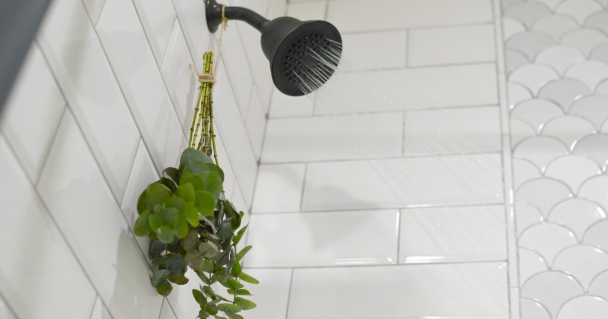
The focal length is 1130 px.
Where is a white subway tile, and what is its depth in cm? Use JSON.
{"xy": [401, 292], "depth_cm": 181.9}
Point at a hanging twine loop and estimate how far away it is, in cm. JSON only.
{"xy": [219, 54], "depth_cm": 177.8}
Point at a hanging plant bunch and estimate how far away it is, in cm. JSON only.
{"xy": [197, 222], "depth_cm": 142.1}
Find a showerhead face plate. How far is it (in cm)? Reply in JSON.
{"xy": [306, 57], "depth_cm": 171.8}
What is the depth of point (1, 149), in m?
1.269
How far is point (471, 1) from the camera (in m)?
2.181
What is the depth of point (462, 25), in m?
2.144
